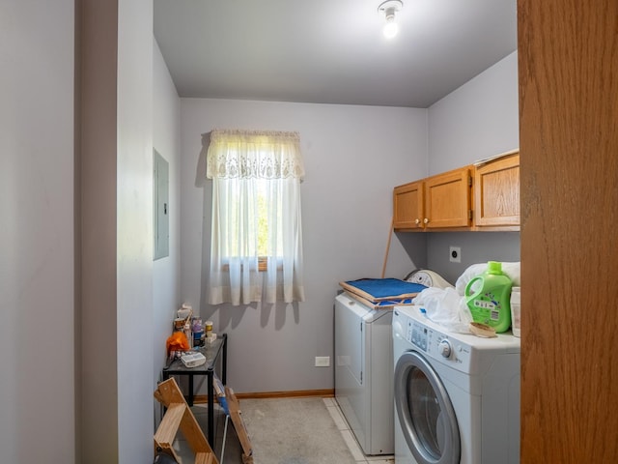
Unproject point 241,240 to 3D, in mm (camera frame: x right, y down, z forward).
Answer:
(-559, 68, 2723)

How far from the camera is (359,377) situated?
2.18 m

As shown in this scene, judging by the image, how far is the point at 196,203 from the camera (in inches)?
109

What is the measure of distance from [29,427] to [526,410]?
2.85 feet

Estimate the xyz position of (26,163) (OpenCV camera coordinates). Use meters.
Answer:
(-0.49, -0.12, 0.57)

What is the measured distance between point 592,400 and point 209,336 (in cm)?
246

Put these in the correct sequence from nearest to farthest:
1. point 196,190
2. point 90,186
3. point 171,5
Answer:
point 90,186, point 171,5, point 196,190

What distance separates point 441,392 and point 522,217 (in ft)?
3.73

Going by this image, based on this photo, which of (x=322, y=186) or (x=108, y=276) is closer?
(x=108, y=276)

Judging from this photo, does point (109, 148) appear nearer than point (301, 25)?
Yes

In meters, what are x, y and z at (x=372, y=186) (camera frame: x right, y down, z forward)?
(0.58, -0.42, 3.01)

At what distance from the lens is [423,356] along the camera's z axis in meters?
1.62

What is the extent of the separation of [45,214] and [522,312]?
0.90 meters

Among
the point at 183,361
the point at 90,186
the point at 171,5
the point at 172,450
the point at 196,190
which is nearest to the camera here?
the point at 90,186

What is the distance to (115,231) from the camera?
2.39 ft

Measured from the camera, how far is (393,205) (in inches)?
119

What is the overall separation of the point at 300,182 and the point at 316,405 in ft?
6.25

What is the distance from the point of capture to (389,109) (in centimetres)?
304

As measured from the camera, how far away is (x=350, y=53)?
2.08m

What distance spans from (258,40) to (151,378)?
1853 mm

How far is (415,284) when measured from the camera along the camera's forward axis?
103 inches

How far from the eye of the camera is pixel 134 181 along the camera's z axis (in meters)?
0.86

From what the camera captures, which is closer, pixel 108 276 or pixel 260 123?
pixel 108 276
